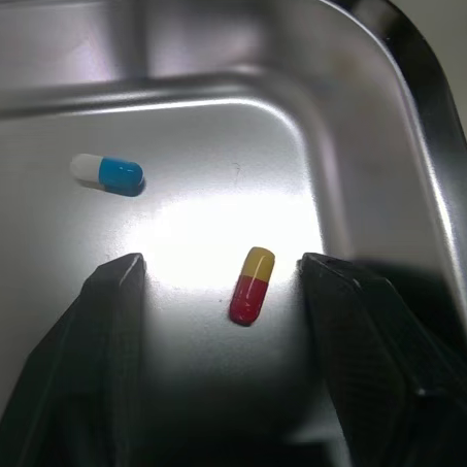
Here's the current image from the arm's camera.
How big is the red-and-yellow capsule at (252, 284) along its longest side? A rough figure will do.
0.02 m

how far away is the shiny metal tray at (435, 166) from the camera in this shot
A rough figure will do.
0.09 m

